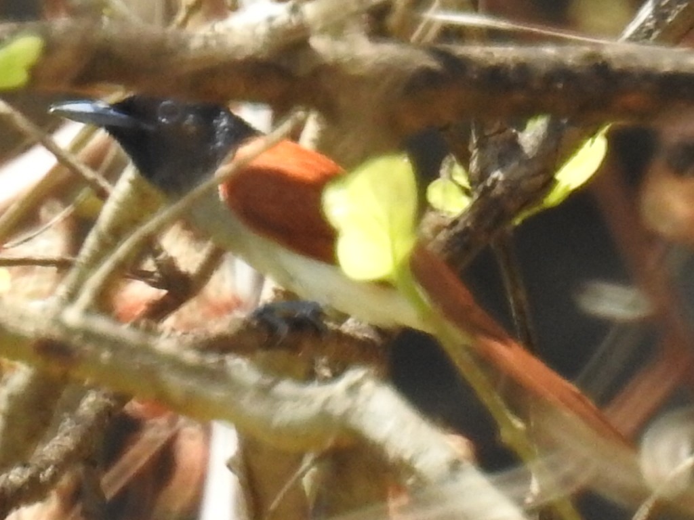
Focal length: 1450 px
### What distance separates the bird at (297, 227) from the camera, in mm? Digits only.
387

